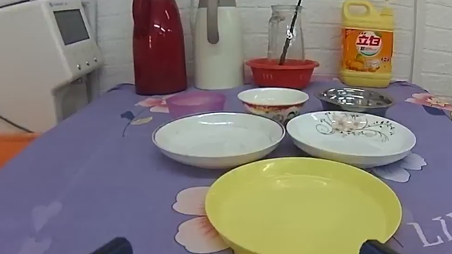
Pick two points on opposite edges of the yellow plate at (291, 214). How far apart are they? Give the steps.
Real span ≈ 17.4 cm
Opposite edges: (207, 215), (401, 215)
Apparent span = 401 − 207 = 194 px
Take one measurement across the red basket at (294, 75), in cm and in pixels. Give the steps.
Real span ≈ 14.5 cm
Opposite edges: (252, 72), (311, 74)
Apparent span = √((311 − 252)² + (74 − 72)²) = 59 px
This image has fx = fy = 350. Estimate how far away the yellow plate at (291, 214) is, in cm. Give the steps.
Distance = focal length × real span ÷ apparent span = 350 × 17.4 ÷ 194 = 31.4 cm
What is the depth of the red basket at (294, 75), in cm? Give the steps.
Distance = focal length × real span ÷ apparent span = 350 × 14.5 ÷ 59 = 86.0 cm
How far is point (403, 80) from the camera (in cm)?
100.2
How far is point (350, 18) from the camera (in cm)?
83.9
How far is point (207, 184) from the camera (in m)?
0.389
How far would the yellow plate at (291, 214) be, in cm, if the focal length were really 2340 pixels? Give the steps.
Distance = focal length × real span ÷ apparent span = 2340 × 17.4 ÷ 194 = 209.9 cm
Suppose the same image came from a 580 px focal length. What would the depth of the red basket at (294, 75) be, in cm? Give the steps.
Distance = focal length × real span ÷ apparent span = 580 × 14.5 ÷ 59 = 142.5 cm
